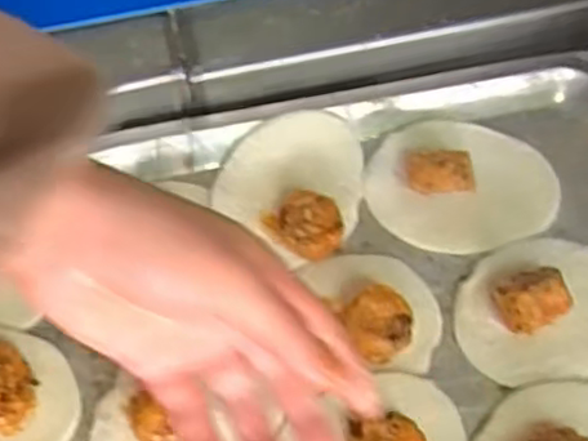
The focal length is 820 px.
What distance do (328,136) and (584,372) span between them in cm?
20.4

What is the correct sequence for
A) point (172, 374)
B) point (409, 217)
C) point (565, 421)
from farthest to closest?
1. point (409, 217)
2. point (565, 421)
3. point (172, 374)

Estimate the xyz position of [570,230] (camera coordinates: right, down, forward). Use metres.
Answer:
(0.169, 0.006, 0.513)

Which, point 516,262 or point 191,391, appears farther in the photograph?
point 516,262

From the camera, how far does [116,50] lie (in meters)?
0.502

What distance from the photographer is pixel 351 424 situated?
44.2cm

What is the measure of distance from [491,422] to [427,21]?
250mm

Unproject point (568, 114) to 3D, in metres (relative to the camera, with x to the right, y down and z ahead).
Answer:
(0.176, -0.069, 0.538)

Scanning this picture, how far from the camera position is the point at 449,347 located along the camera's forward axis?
0.483m

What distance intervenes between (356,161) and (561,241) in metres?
0.133

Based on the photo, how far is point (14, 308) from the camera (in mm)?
472

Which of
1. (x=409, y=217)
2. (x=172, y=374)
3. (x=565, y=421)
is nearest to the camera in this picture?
(x=172, y=374)

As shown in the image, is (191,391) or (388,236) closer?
(191,391)

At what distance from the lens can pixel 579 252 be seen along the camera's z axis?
1.644 feet

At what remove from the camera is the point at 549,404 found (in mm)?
464

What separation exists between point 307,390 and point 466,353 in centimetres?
17.4

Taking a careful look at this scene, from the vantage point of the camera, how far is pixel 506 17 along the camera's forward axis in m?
0.535

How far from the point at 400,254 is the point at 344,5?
16.4 centimetres

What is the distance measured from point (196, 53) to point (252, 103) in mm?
49

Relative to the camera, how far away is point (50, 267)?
0.273 metres

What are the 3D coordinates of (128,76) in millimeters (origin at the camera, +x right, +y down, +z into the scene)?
(-101, -88, 497)

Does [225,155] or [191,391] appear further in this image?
[225,155]

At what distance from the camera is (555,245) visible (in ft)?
1.660
